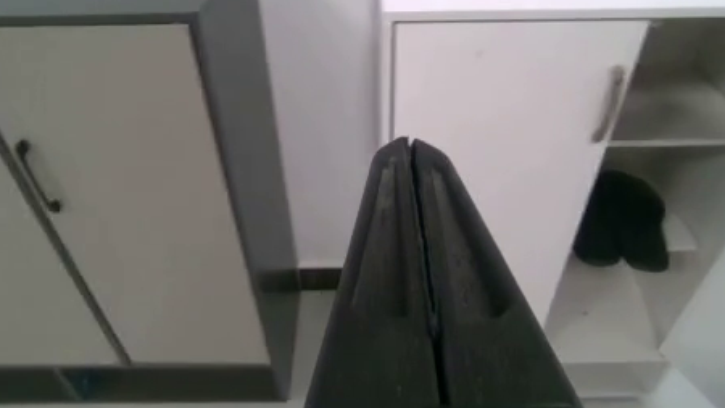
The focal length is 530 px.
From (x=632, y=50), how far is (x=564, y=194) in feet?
0.55

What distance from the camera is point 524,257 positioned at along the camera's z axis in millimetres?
642

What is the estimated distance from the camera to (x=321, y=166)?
0.85 m

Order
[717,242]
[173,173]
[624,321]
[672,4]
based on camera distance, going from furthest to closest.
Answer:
[624,321] → [717,242] → [173,173] → [672,4]

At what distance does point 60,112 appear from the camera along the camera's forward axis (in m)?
0.50

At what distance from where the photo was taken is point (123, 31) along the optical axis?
43.8 centimetres

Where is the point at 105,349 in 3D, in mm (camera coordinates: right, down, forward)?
(-362, 203, 770)

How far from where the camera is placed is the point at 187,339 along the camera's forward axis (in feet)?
2.48

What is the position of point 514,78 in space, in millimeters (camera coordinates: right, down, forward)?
(135, -112, 471)

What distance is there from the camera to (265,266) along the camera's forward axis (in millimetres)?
712

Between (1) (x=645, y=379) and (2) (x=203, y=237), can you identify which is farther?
(1) (x=645, y=379)

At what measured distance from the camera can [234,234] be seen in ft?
1.99

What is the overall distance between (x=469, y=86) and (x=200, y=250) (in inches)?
14.09

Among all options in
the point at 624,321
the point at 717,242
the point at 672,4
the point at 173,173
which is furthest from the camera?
the point at 624,321

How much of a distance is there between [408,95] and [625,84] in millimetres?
196

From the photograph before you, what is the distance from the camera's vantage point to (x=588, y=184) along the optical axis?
1.844 feet

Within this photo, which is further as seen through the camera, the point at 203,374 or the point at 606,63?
the point at 203,374

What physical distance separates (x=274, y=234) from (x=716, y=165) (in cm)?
58.3

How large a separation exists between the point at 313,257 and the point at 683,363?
60.3 centimetres

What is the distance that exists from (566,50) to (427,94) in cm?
12.3

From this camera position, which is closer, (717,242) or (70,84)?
(70,84)

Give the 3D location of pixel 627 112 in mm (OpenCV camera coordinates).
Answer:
(310, -108, 622)

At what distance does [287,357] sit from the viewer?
0.91 m
